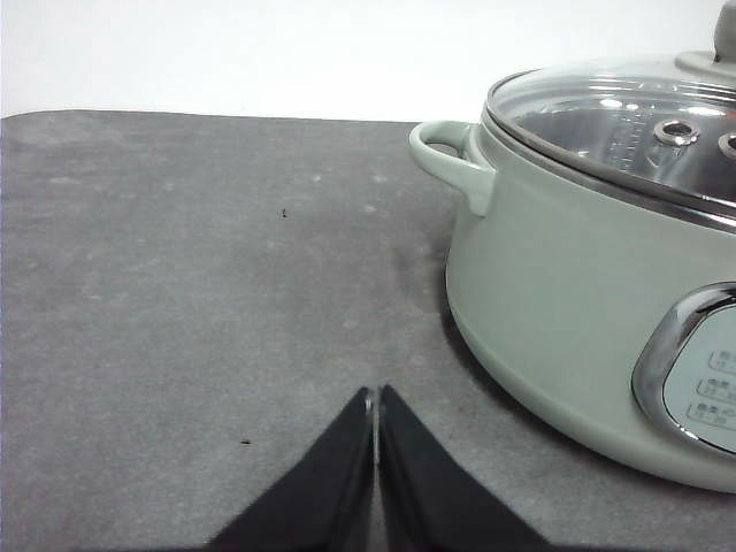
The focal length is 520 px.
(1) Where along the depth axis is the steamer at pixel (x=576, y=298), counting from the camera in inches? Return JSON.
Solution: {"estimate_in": 8.5}
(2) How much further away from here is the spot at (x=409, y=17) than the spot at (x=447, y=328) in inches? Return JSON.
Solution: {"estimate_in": 12.4}
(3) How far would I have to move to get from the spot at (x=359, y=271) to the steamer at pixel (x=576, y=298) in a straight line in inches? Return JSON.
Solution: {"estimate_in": 7.9}
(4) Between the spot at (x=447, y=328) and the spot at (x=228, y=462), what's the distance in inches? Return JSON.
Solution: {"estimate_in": 6.2}
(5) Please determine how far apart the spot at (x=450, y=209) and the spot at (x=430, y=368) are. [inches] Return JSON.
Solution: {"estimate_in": 8.8}
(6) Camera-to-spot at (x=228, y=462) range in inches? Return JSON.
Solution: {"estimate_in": 9.6}
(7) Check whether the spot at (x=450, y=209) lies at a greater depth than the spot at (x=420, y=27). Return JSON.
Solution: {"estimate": false}
